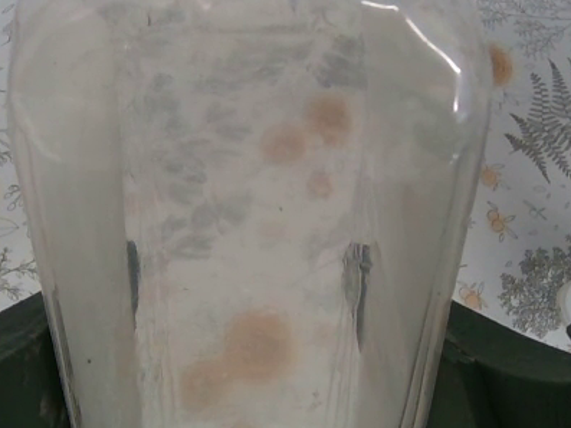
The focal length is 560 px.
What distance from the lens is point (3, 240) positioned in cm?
35.6

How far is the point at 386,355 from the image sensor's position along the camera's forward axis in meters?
0.11

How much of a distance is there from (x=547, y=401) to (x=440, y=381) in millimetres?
27

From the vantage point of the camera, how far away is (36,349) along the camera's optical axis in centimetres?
7.9

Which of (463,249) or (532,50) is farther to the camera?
(532,50)

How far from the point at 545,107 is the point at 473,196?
0.354 ft

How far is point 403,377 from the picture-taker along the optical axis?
95 millimetres

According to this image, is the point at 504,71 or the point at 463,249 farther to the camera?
the point at 504,71

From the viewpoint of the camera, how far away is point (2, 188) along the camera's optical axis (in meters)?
0.36

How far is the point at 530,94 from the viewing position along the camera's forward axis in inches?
18.28

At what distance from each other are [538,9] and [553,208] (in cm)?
18.0

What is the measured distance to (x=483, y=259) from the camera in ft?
1.37

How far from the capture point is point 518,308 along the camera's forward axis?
413 mm

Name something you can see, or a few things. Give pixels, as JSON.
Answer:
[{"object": "plain clear plastic bottle", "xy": [243, 197]}]

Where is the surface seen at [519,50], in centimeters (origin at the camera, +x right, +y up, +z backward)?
(19.3, 13.5, -47.4)

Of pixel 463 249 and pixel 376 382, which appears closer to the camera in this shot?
pixel 376 382

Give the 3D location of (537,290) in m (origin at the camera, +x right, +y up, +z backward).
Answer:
(0.178, -0.054, -0.419)
